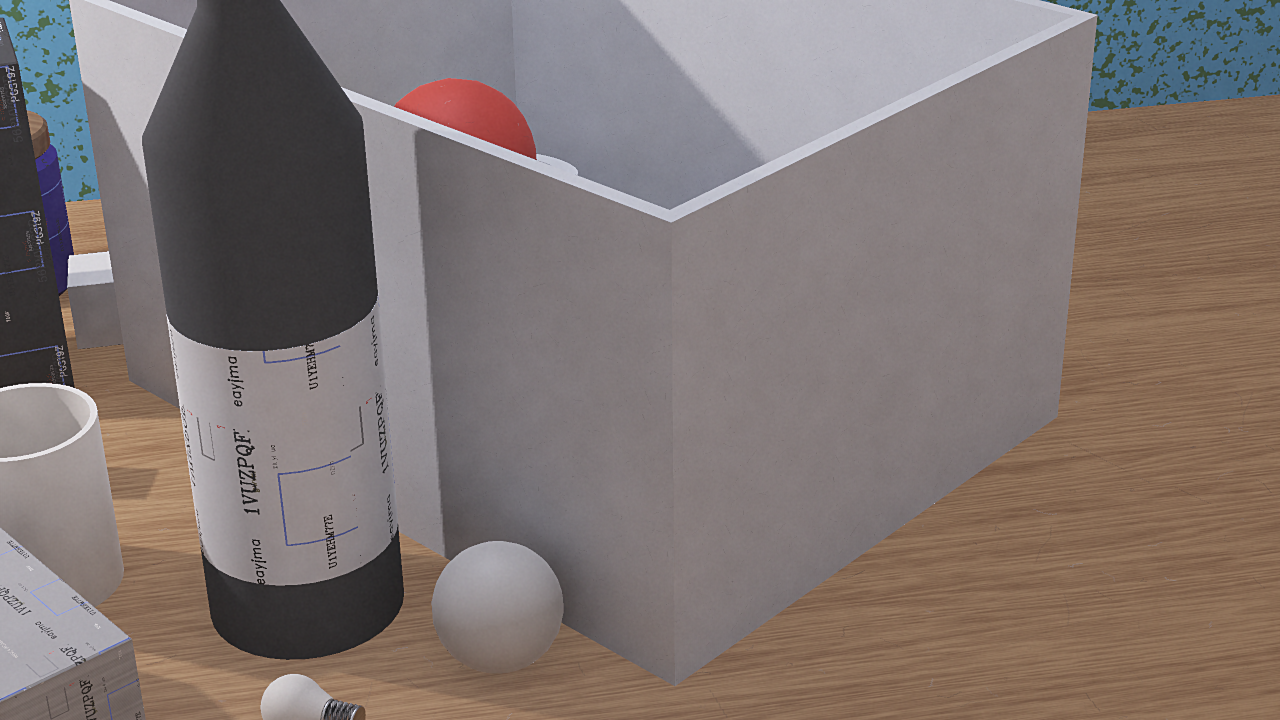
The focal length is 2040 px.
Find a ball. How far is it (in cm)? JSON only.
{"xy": [497, 607], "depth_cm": 85.1}
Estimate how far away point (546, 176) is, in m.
0.808
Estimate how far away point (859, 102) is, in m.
1.069
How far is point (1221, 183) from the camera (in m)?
1.318
